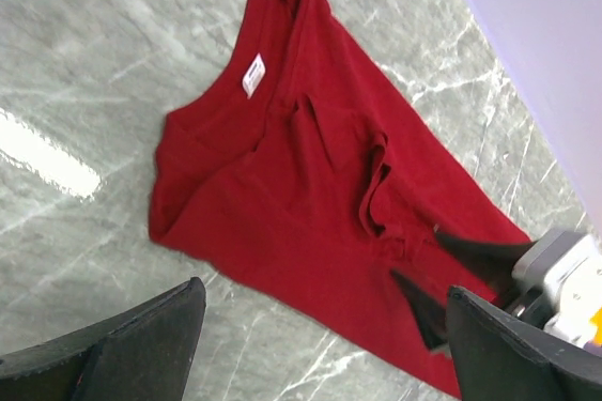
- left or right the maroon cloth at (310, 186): left
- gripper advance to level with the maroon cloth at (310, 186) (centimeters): 18.6
